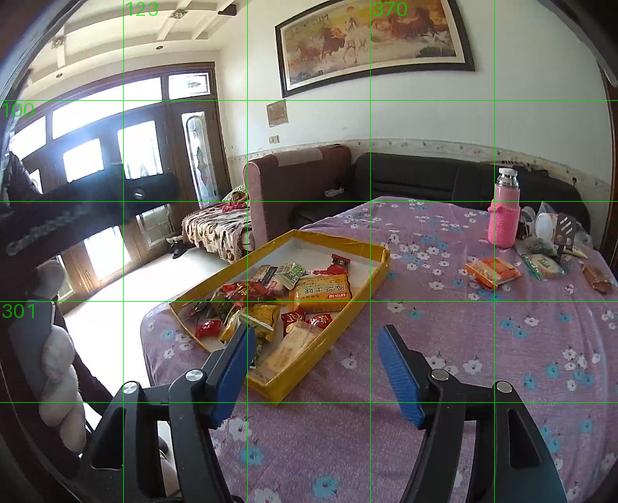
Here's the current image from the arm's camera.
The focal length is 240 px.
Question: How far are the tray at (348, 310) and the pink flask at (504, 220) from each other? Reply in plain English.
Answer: The distance is about 44.0 cm.

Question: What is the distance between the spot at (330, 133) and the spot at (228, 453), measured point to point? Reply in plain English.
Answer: The distance is about 235.5 cm.

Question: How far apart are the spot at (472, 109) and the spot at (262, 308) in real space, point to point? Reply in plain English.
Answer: Just about 186.5 cm.

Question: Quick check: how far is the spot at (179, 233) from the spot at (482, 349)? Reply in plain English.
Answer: roughly 335.7 cm

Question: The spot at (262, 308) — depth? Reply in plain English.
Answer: Maybe 31.1 cm.

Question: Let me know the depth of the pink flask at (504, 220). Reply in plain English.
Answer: It's roughly 41.0 cm from the lens.

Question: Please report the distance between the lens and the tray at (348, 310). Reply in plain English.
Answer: It's about 28.7 cm away.

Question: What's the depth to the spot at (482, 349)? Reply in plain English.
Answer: It's 23.6 cm away.

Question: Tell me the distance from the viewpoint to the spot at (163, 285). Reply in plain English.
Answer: Close to 197.6 cm.

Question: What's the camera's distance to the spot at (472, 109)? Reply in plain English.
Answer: I'd say 114.1 cm.

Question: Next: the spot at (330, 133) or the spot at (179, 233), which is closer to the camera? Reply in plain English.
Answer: Closer: the spot at (330, 133)

